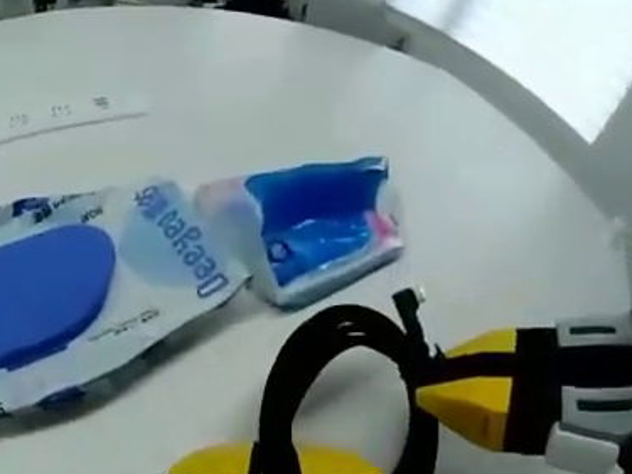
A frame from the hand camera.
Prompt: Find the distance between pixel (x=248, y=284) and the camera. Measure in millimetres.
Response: It's about 202 millimetres away.

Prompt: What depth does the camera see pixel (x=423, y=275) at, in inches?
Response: Close to 10.4 inches.

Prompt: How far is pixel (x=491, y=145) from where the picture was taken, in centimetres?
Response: 57.4 centimetres.

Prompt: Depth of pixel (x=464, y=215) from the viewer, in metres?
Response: I'd say 0.353 metres.

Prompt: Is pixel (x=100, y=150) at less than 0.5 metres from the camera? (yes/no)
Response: Yes

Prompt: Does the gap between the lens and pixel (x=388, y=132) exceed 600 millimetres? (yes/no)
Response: No

